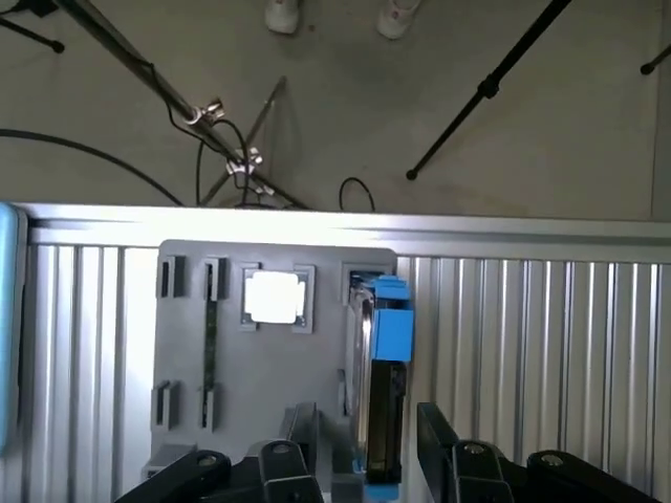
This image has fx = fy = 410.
Give me the depth of pixel (283, 412).
35.7 cm
Could you check which is nearer to the camera, pixel (471, 183) or pixel (298, 283)?
pixel (298, 283)
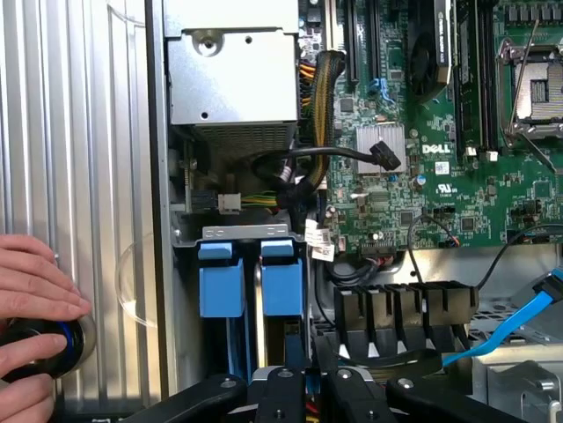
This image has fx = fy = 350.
Give me the depth of pixel (391, 108).
32.6 cm
Could you check which is nearer to the camera, pixel (284, 272) or pixel (68, 167)?
pixel (284, 272)
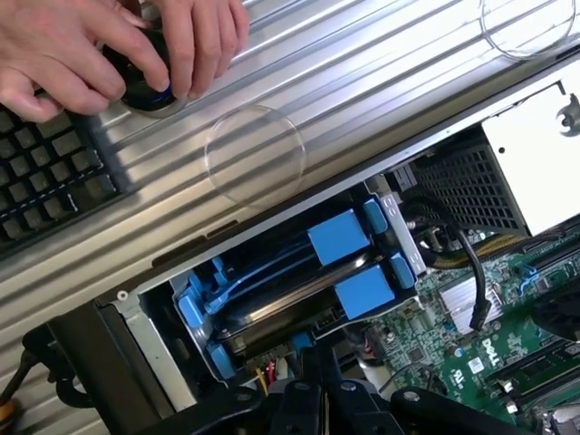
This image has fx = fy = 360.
Give me the depth of pixel (240, 30).
30.6 cm
Could you check which is nearer to the camera, pixel (154, 329) or pixel (558, 255)?
pixel (154, 329)
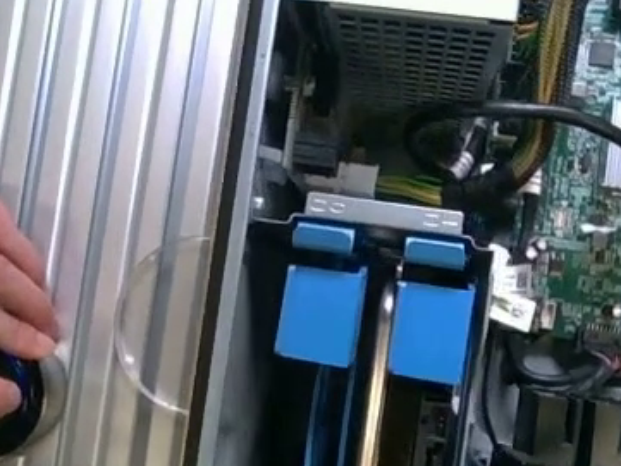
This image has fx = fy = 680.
Give me the depth of pixel (241, 324).
19.1 cm
Could you check which is nearer to the camera, pixel (50, 45) or pixel (491, 183)?
pixel (491, 183)
